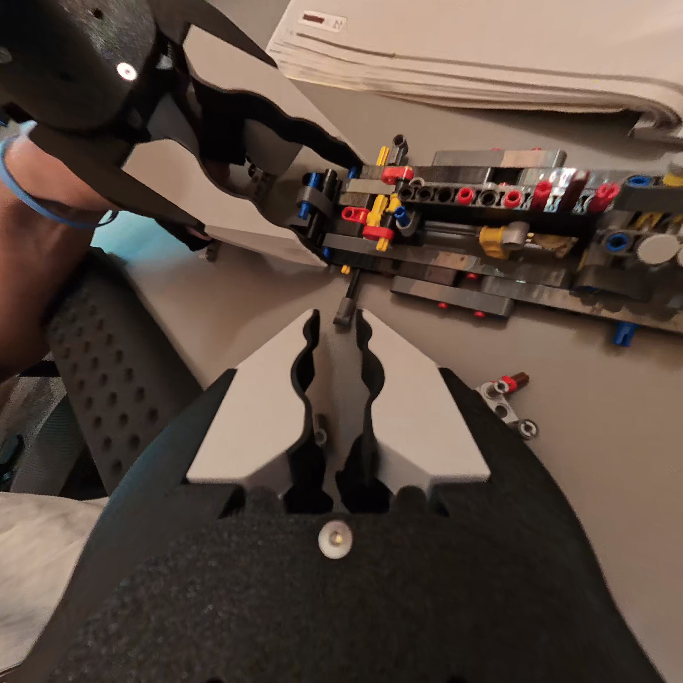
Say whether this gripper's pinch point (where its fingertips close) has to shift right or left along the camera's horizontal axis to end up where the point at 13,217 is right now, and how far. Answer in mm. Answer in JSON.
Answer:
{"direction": "left", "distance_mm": 234}

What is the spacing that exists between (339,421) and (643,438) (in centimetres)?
12.1

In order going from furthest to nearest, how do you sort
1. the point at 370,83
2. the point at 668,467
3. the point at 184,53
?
1. the point at 370,83
2. the point at 184,53
3. the point at 668,467

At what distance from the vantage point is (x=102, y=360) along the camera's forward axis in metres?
0.23

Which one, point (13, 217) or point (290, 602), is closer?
point (290, 602)

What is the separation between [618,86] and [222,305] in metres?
0.23

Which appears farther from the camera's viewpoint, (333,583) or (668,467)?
(668,467)

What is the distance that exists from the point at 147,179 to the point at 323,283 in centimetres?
9.6

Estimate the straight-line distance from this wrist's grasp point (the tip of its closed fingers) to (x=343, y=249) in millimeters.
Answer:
37

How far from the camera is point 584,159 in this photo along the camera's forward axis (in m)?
0.12

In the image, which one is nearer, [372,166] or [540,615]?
[540,615]

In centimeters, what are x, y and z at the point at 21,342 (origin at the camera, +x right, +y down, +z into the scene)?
(-31.4, 0.1, 28.1)

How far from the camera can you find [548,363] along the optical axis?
118mm

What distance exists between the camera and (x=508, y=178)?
127 millimetres

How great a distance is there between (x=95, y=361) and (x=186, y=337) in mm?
84

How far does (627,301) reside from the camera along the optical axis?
10.5 centimetres

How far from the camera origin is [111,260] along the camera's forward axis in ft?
0.94

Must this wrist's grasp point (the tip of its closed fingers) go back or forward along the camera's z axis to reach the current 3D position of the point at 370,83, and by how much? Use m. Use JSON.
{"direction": "forward", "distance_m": 0.025}

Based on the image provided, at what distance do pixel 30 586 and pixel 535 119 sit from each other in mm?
387

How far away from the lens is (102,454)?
0.672ft

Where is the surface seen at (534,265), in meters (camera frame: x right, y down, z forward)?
(0.080, -0.031, 0.119)

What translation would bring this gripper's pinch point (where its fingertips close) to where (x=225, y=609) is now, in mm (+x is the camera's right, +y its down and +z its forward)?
(-16, 54, -110)

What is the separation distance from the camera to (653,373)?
104 millimetres

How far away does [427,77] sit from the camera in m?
0.16

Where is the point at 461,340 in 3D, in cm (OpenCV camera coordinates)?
(5.6, 0.0, 13.4)

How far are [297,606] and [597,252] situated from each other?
0.444 feet

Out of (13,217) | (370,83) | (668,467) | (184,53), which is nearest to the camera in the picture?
(668,467)
